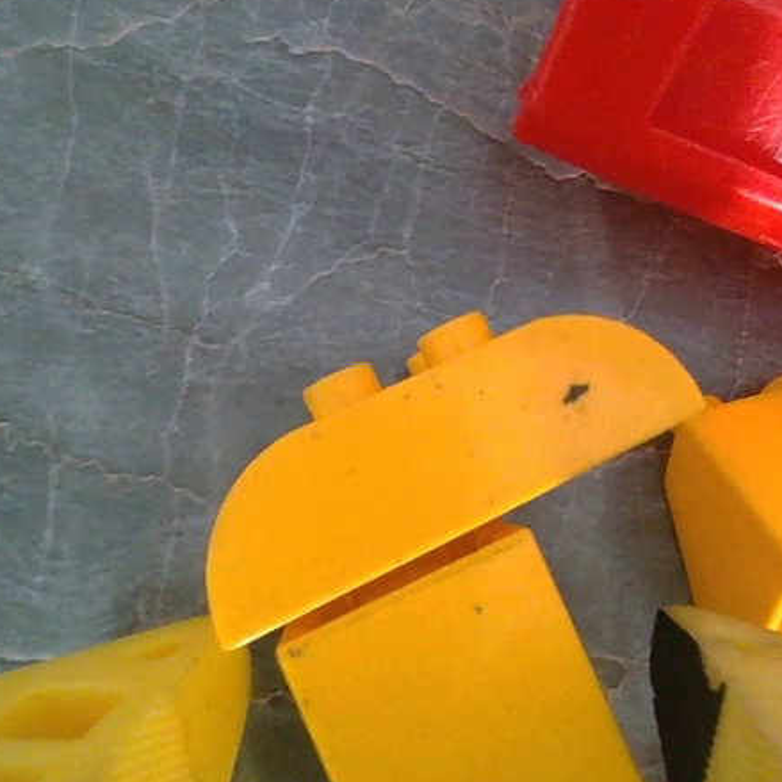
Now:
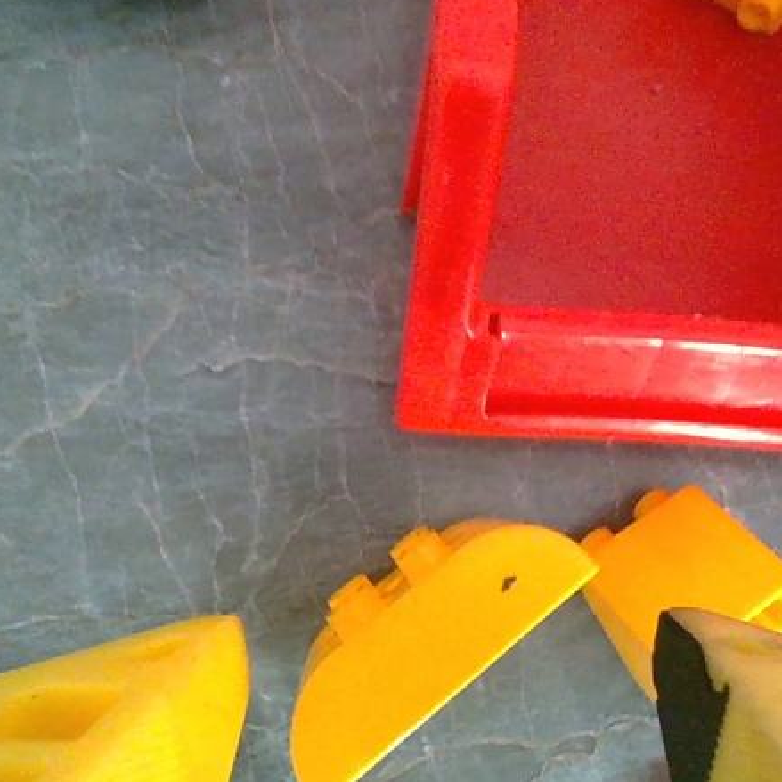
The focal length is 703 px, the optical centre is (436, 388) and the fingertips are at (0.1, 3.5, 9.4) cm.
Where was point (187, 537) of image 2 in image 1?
[191, 233]
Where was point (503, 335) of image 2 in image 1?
out of view
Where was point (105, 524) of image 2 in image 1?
[95, 184]
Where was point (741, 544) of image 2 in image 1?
out of view
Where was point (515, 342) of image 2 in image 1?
[735, 5]
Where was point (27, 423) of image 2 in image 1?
[41, 30]
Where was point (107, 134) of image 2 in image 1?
out of view
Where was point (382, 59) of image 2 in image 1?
out of view
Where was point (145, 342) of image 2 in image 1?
out of view
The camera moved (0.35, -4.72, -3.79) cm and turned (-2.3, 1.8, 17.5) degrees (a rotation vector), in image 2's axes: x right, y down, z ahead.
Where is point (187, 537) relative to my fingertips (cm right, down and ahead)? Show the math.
In image 1: (191, 233)
Lens distortion: small
Without the rotation = (191, 233) rotated by (2.3, -1.8, -17.5) degrees = (124, 288)
Disparity in y = 288 − 537 = -249 px
Pixels from centre = 288 − 388 = -100 px
Depth = (focal length × move down − pixels from centre × move ahead) ÷ disparity = (703 × (-4.72) − (-100) × (-3.79)) ÷ (-249) = (-3318.16 − 379) ÷ (-249) = -3697.16 ÷ (-249) = 14.8 cm
Right of the camera = (x − centre x) × depth ÷ focal length = (187 − 436) × 14.8 ÷ 703 = -5.2 cm
Down from the camera = (y − centre y) × depth ÷ focal length = (537 − 388) × 14.8 ÷ 703 = 3.1 cm
Offset = (right, down, depth) − fingertips = (-5.2, 3.1, 14.8) − (0.1, 3.5, 9.4) = (-5.3, -0.4, 5.4) cm
Is that point where the fingertips would close? no
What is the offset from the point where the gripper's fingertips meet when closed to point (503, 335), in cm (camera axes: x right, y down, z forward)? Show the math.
In image 1: out of view, so can't triangulate
Depth by eye ≈ 11.5 cm
Right of the camera = (x − centre x) × depth ÷ focal length = (503 − 436) × 11.5 ÷ 703 = 1.1 cm
Down from the camera = (y − centre y) × depth ÷ focal length = (335 − 388) × 11.5 ÷ 703 = -0.9 cm
Offset = (right, down, depth) − fingertips = (1.1, -0.9, 11.5) − (0.1, 3.5, 9.4) = (1.0, -4.4, 2.1) cm
Is that point where the fingertips would close? no
